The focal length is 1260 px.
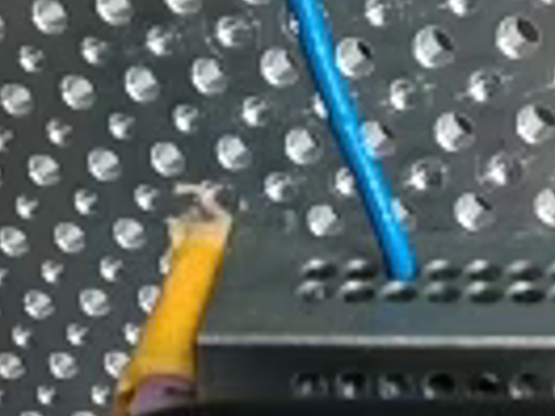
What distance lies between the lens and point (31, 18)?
0.33 m

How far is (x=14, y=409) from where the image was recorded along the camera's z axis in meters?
0.40

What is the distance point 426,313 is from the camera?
0.11m

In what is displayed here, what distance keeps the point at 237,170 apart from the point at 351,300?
207 mm

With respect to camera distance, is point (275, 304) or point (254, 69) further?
point (254, 69)

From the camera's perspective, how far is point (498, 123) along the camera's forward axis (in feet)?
0.90

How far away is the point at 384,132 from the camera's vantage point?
0.965 ft

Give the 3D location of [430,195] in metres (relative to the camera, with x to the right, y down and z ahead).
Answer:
(0.036, -0.003, 0.293)

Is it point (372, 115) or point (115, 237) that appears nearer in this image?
point (372, 115)

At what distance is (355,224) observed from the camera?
1.014 feet

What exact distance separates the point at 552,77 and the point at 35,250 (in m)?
0.17

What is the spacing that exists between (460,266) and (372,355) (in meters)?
0.01

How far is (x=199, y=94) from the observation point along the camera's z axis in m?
0.31

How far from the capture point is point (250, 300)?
0.11 m

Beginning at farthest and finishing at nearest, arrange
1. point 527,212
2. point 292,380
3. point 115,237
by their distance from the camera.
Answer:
point 115,237 → point 527,212 → point 292,380

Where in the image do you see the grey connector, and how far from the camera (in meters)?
(447, 308), 0.108 meters

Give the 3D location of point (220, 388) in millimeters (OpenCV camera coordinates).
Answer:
(-5, 16, 110)

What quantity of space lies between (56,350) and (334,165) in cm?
12.1
